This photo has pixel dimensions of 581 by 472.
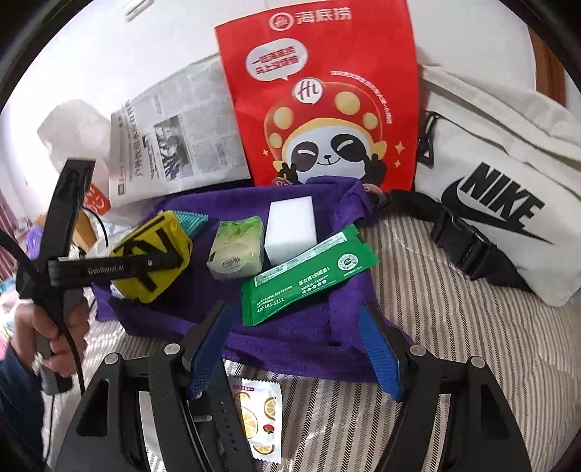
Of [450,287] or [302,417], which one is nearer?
[302,417]

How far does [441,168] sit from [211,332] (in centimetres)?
26.3

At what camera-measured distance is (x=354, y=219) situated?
0.210 m

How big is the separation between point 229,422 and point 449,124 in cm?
34.0

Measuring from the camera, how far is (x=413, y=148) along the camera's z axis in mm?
222

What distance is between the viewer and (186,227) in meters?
0.295

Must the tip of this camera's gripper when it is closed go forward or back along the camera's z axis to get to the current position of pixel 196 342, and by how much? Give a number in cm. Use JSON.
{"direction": "back", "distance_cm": 5.2}

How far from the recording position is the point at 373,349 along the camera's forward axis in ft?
0.285

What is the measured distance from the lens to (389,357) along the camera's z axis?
0.072m

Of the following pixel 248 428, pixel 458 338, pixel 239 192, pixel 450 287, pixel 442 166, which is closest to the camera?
pixel 248 428

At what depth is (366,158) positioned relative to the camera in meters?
0.250

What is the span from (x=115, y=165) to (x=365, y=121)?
410 millimetres

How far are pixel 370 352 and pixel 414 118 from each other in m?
0.244

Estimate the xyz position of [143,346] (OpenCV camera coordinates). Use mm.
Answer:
(-164, 108, 183)

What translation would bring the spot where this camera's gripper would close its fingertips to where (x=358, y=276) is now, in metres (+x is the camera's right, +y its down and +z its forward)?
(0.047, -0.014, 0.036)

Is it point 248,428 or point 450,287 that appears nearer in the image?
point 248,428

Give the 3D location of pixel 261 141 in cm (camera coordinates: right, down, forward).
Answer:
(-4.5, -13.8, 27.1)

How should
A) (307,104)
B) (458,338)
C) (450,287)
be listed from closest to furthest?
(458,338), (450,287), (307,104)

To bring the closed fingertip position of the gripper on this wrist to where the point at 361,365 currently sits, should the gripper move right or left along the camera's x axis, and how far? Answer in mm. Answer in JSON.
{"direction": "right", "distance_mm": 42}

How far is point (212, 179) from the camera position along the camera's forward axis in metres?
0.319

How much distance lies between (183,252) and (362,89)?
0.269 meters

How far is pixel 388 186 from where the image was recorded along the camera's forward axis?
10.47 inches

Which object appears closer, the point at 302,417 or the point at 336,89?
the point at 302,417

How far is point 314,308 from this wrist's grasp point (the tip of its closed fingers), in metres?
0.061

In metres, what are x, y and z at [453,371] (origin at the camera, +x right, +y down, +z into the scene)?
(0.062, 0.049, 0.060)

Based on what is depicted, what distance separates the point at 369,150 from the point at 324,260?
152mm

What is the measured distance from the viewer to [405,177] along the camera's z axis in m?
0.251
